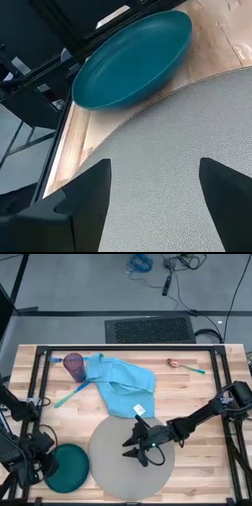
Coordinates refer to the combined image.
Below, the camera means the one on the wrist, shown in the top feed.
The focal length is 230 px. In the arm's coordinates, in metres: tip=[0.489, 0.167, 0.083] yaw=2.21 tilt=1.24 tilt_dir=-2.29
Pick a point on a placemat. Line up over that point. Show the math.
Placemat: pixel (244, 126)
Spot straight below the gripper: (210, 226)
Gap right in the image: about 0.048 m
Gap up in the image: about 0.074 m
Image right, in the arm's axes = (cos(yaw), sin(yaw)) = (cos(2.21), sin(2.21)) = (-0.597, 0.803)
Image up, in the arm's axes = (-sin(yaw), cos(yaw)) = (-0.803, -0.597)
Move = gap right * image right + gap up * image up = 0.048 * (-0.597, 0.803) + 0.074 * (-0.803, -0.597) = (-0.088, -0.006) m
New position = tip + move = (0.489, 0.167) + (-0.088, -0.006) = (0.401, 0.161) m
Length of the move = sqrt((-0.088)^2 + (-0.006)^2) = 0.088 m
Lined up to begin with (within 0.02 m)? 0.088 >= 0.02, so no
